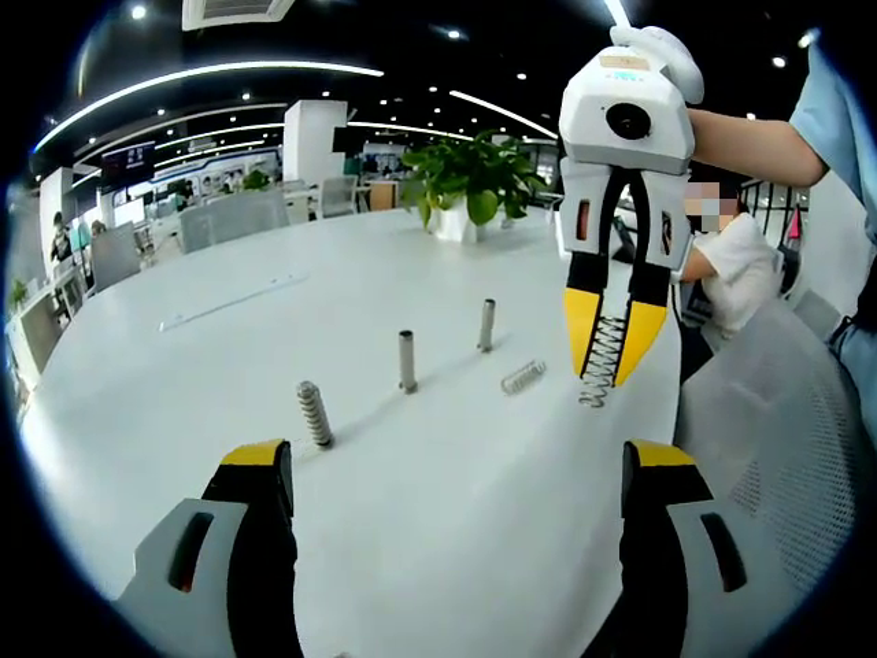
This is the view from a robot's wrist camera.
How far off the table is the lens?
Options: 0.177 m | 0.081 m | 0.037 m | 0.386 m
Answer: 0.177 m
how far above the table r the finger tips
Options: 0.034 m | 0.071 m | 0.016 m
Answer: 0.071 m
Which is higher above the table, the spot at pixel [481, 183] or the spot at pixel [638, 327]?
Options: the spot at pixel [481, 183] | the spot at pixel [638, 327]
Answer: the spot at pixel [481, 183]
